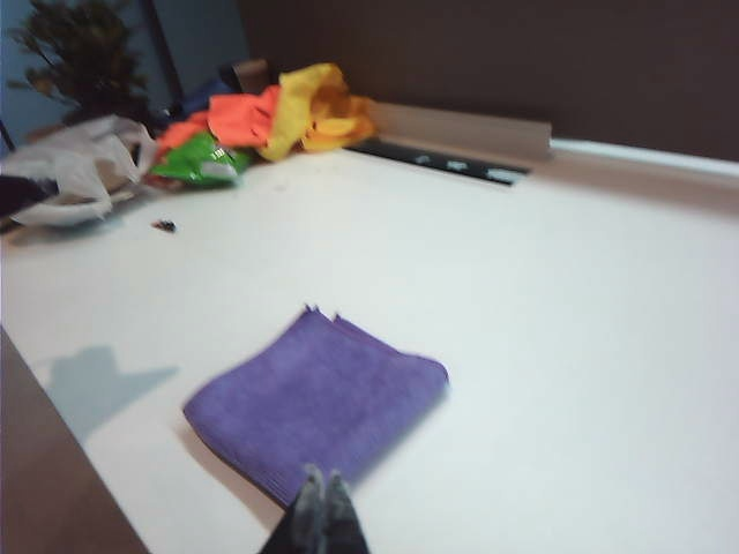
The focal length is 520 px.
[INFO] depth of the cloth at column 329, row 395 (millimetres): 409
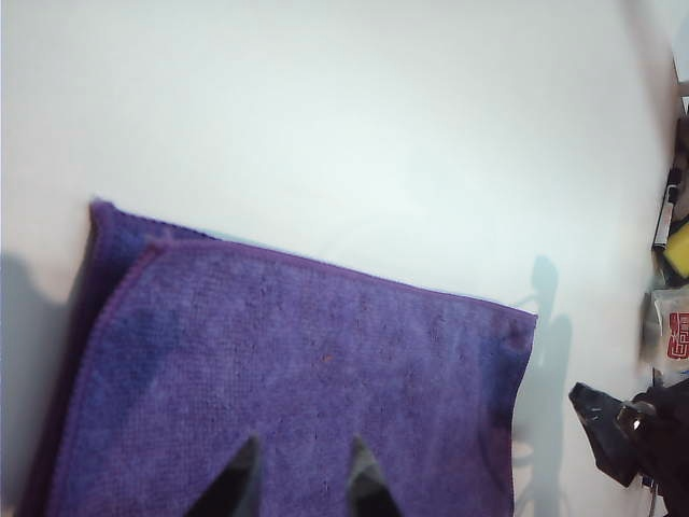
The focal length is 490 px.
[INFO] depth of the cloth at column 221, row 341 (millimetres): 159
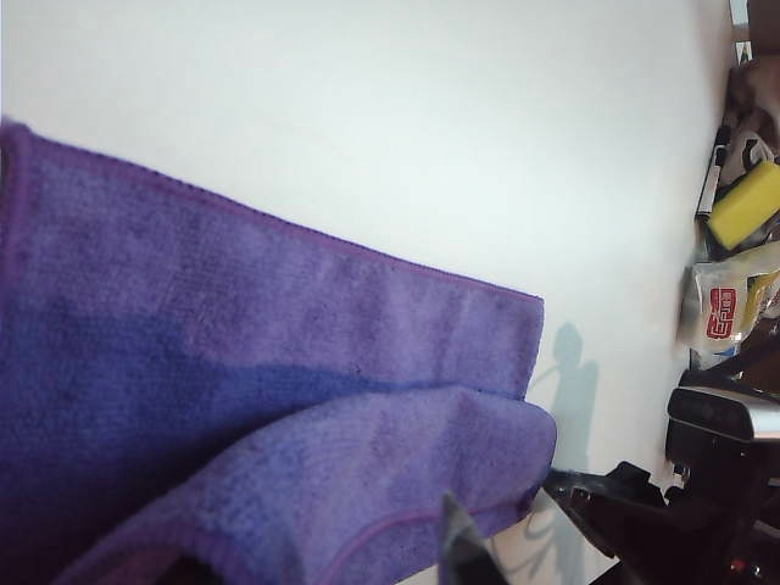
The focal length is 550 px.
[INFO] depth of the cloth at column 174, row 317 (millimetres): 152
